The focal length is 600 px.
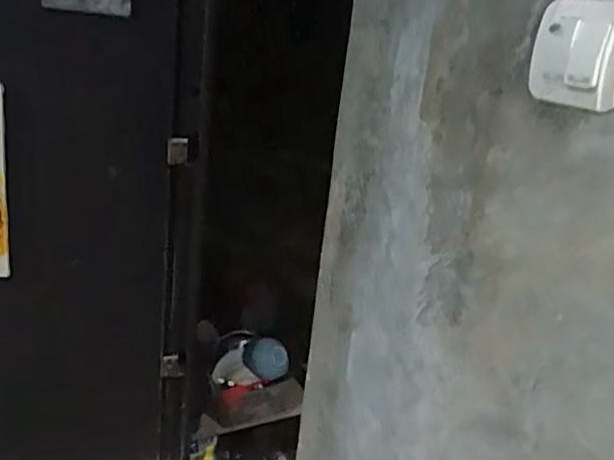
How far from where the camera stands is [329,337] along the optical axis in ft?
2.838

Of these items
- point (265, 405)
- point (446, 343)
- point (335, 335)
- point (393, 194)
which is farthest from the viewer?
point (265, 405)

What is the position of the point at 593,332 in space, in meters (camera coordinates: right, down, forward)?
(0.226, 0.081, 0.483)

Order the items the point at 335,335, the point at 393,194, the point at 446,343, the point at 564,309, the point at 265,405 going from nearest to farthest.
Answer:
the point at 564,309 < the point at 446,343 < the point at 393,194 < the point at 335,335 < the point at 265,405

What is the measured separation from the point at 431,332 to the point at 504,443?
0.133 metres

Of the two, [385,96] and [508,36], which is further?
[385,96]

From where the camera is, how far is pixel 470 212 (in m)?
0.602

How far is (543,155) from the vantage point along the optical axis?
52.1cm

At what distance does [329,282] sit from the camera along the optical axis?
85.0 cm

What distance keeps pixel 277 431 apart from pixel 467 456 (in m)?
2.086

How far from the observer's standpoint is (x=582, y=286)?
1.621 ft

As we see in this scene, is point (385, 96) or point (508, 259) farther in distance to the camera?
point (385, 96)

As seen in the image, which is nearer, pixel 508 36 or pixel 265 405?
pixel 508 36

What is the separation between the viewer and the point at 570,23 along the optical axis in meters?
0.476

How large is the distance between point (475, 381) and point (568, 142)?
252 mm

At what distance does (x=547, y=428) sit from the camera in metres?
0.530

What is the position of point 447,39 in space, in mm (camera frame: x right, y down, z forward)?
(148, -201, 631)

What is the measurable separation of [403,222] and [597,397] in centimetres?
28.4

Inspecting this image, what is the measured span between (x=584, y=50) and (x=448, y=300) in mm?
283

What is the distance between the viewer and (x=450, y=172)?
626 millimetres

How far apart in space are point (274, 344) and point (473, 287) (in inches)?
77.20

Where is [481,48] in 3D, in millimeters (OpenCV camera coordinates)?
(171, -178, 589)

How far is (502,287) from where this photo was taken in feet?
1.846
